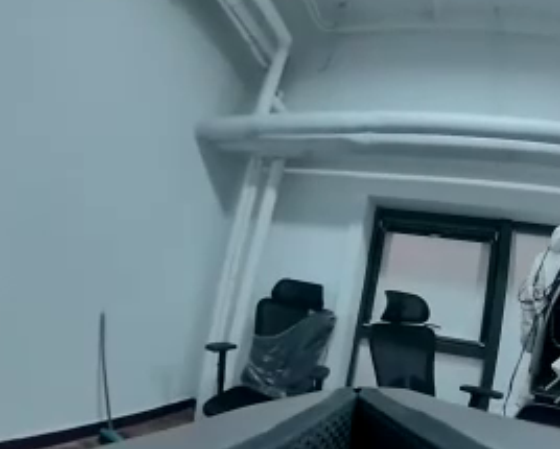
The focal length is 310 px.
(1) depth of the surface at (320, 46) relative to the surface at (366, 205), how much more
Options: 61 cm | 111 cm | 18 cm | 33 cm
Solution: 33 cm
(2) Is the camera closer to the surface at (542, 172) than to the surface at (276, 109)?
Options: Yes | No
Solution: Yes
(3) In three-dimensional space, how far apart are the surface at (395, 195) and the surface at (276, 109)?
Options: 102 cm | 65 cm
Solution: 102 cm
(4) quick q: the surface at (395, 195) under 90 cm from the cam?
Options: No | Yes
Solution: No
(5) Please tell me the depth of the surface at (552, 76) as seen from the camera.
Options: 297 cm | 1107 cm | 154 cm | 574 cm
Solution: 154 cm
